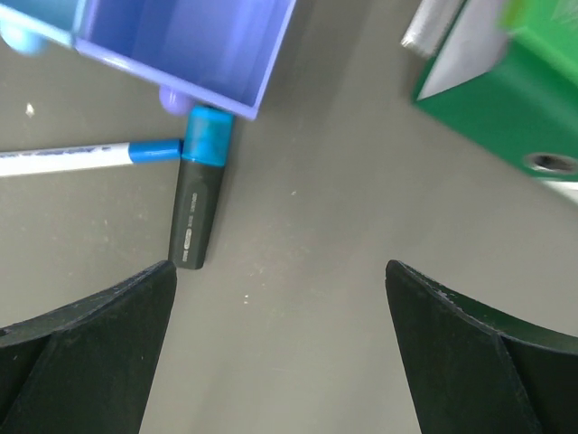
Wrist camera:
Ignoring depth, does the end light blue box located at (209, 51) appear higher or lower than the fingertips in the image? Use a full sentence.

The end light blue box located at (209, 51) is higher in the image.

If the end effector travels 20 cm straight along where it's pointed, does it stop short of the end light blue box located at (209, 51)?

No.

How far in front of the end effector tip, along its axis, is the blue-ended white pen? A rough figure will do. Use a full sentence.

The remaining forward travel before the fingers are even with the blue-ended white pen is 9 cm.

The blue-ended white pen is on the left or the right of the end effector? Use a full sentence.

To reach the blue-ended white pen, the hand has to go left.

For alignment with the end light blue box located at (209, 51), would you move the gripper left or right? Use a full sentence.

Relative to my fingers, the end light blue box located at (209, 51) is on my left.

